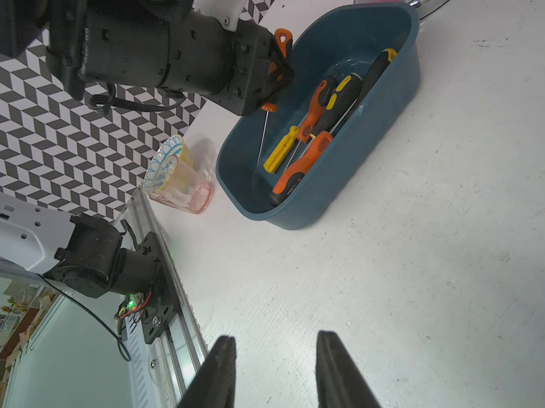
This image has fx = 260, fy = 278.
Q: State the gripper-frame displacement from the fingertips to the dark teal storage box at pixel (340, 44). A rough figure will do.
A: 10 centimetres to the right, 9 centimetres up, 32 centimetres forward
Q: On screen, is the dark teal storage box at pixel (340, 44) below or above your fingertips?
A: above
